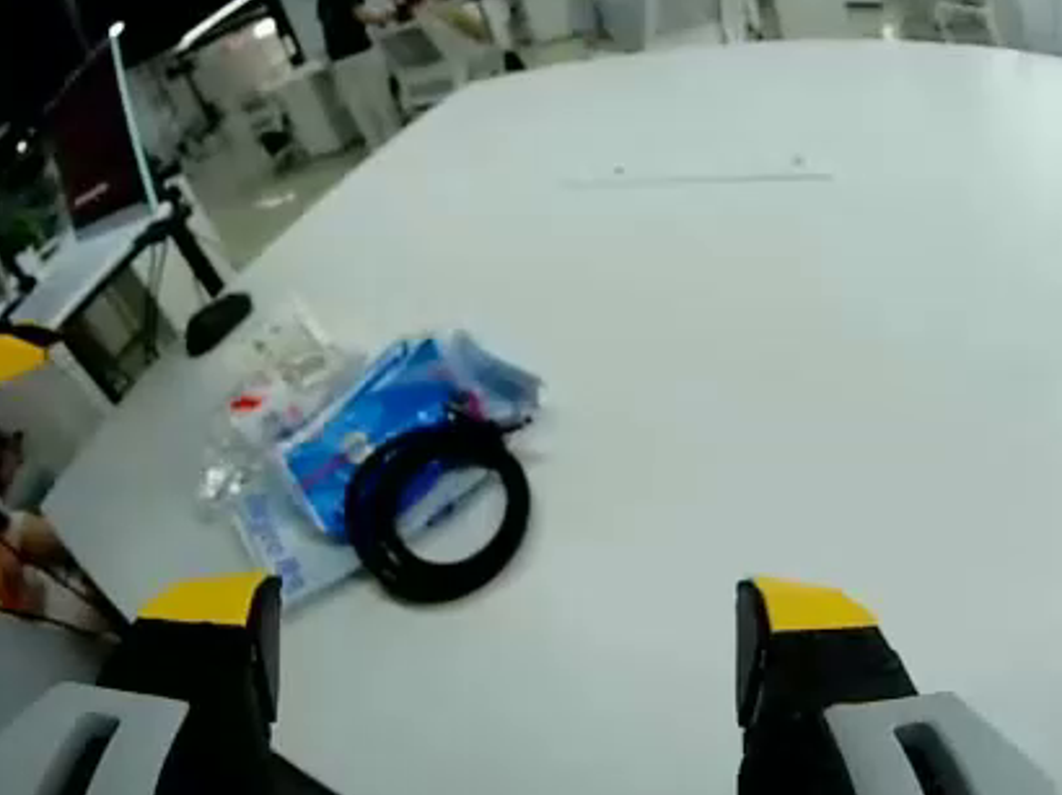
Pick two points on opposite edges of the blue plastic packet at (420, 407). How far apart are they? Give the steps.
Physical size ≈ 15.4 cm
Endpoints: (294, 491), (494, 358)
Apparent size = √((494 - 294)² + (491 - 358)²) = 240 px
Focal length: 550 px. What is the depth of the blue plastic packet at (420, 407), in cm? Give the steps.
Depth = focal length · physical size / apparent size = 550 · 15.4 / 240 = 35.3 cm
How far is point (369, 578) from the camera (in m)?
0.284
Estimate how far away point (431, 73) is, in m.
2.745
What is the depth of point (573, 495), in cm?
28.9
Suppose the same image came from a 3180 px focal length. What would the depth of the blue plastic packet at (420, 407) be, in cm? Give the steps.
Depth = focal length · physical size / apparent size = 3180 · 15.4 / 240 = 204.1 cm
